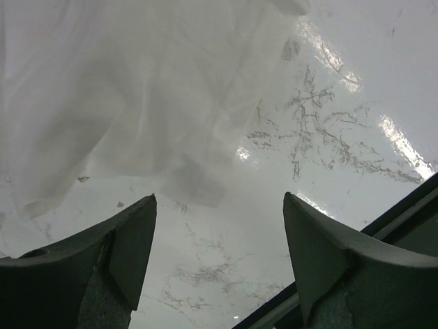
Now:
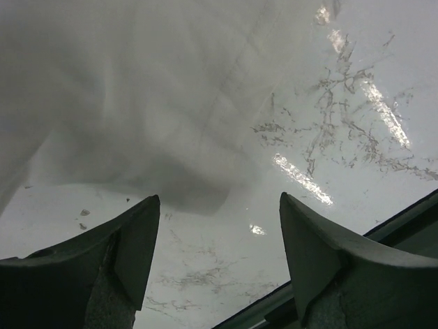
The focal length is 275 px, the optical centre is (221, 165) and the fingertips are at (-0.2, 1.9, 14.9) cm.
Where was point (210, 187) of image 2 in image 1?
[215, 183]
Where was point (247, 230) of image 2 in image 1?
[249, 225]
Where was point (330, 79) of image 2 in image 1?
[300, 97]
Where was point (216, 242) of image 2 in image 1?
[224, 237]
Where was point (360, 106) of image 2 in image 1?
[328, 117]
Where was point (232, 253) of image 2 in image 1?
[238, 249]
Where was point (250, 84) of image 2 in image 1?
[240, 101]
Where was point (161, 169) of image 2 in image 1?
[178, 167]
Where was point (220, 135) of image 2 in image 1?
[221, 140]
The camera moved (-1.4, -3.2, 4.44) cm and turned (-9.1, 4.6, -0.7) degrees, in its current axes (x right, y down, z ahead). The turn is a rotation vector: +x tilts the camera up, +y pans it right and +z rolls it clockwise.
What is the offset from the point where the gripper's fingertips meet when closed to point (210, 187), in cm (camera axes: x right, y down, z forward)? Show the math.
In image 1: (215, 183)
Lens distortion: small
Without the rotation = (215, 183) rotated by (9.1, -4.6, 0.7) degrees = (193, 139)
Disparity in y = 139 - 187 = -48 px
Pixels from centre = 139 - 165 = -26 px
Depth = (focal length * move down - pixels from centre * move ahead) / disparity = (275 * (-3.2) - (-26) * 4.44) / (-48) = (-880 - (-115.44)) / (-48) = -764.56 / (-48) = 15.9 cm
Right of the camera = (x - centre x) * depth / focal length = (210 - 221) * 15.9 / 275 = -0.6 cm
Down from the camera = (y - centre y) * depth / focal length = (187 - 165) * 15.9 / 275 = 1.3 cm
From the fingertips = (right, down, depth) - fingertips = (-0.6, 1.3, 15.9) - (-0.2, 1.9, 14.9) = (-0.4, -0.6, 1.0) cm
If I closed now, would that point be between the fingertips? maybe
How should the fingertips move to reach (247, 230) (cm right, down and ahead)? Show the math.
In image 1: (249, 225)
Lens distortion: small
Without the rotation = (249, 225) rotated by (9.1, -4.6, 0.7) degrees = (226, 180)
Disparity in y = 180 - 230 = -50 px
Pixels from centre = 180 - 165 = 15 px
Depth = (focal length * move down - pixels from centre * move ahead) / disparity = (275 * (-3.2) - 15 * 4.44) / (-50) = (-880 - 66.6) / (-50) = -946.6 / (-50) = 18.9 cm
Right of the camera = (x - centre x) * depth / focal length = (247 - 221) * 18.9 / 275 = 1.8 cm
Down from the camera = (y - centre y) * depth / focal length = (230 - 165) * 18.9 / 275 = 4.5 cm
From the fingertips = (right, down, depth) - fingertips = (1.8, 4.5, 18.9) - (-0.2, 1.9, 14.9) = (2.0, 2.6, 4.0) cm
If I closed now, would that point be between the fingertips? no
